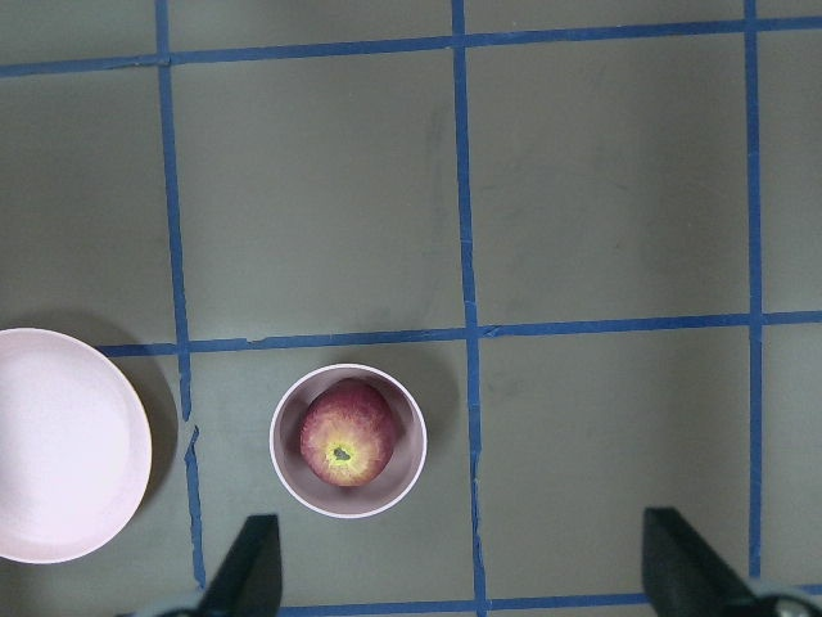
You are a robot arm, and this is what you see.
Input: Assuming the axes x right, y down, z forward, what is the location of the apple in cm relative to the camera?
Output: -4.6, 8.7, 43.7
